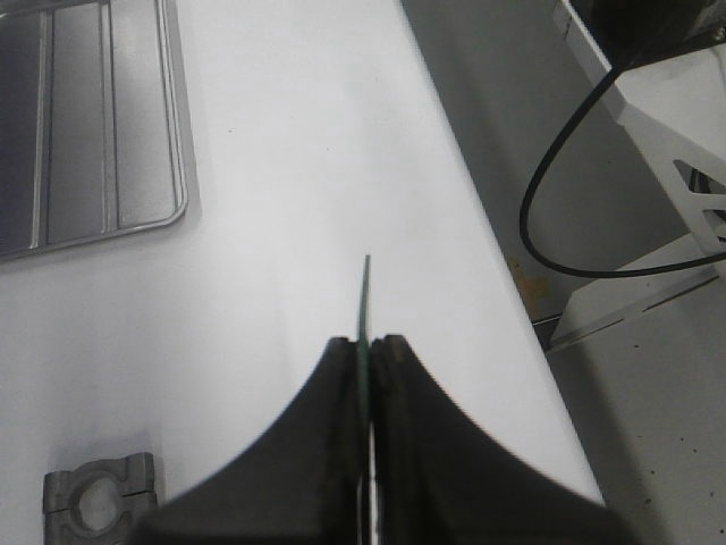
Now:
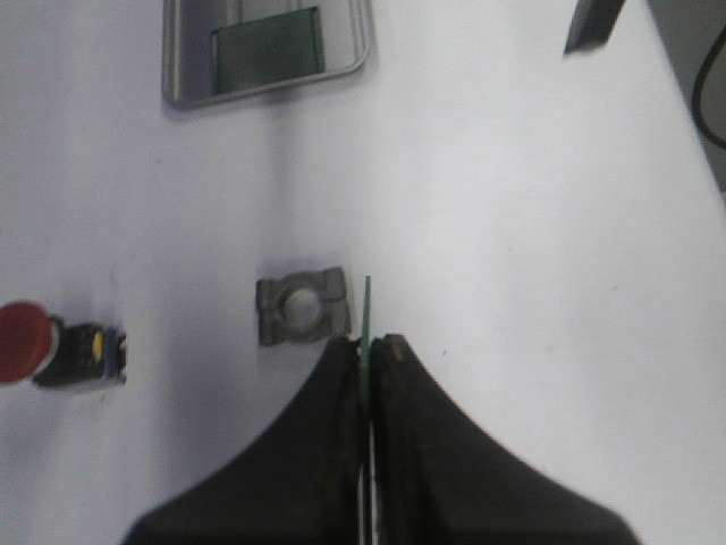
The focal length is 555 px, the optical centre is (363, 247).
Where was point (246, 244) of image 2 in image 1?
[38, 427]
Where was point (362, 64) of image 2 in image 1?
[183, 213]
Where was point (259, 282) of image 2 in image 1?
[48, 474]
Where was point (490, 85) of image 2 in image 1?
[315, 235]
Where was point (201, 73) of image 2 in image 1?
[2, 225]
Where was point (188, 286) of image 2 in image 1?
out of view
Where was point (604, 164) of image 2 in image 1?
[424, 315]
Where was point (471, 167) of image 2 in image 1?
[295, 323]
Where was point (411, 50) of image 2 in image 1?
[235, 198]
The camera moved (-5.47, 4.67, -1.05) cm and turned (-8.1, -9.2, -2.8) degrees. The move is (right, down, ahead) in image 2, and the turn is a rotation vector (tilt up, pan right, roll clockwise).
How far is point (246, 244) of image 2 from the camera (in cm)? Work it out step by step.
In image 1: (38, 427)
Lens distortion: small
Without the rotation = (38, 427) rotated by (8.1, 9.2, 2.8) degrees = (151, 321)
Parallax in x = 151 − 246 = -95 px
Pixels from centre = 151 − 363 = -212 px
Depth = (focal length × move right − pixels from centre × move ahead) / parallax = (555 × (-5.47) − (-212) × (-1.05)) / (-95) = (-3035.85 − 222.6) / (-95) = -3258.45 / (-95) = 34.3 cm
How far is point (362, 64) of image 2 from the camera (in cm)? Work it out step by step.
In image 1: (183, 213)
Lens distortion: small
Without the rotation = (183, 213) rotated by (8.1, 9.2, 2.8) degrees = (279, 129)
Parallax in x = 279 − 362 = -83 px
Pixels from centre = 279 − 363 = -84 px
Depth = (focal length × move right − pixels from centre × move ahead) / parallax = (555 × (-5.47) − (-84) × (-1.05)) / (-83) = (-3035.85 − 88.2) / (-83) = -3124.05 / (-83) = 37.6 cm
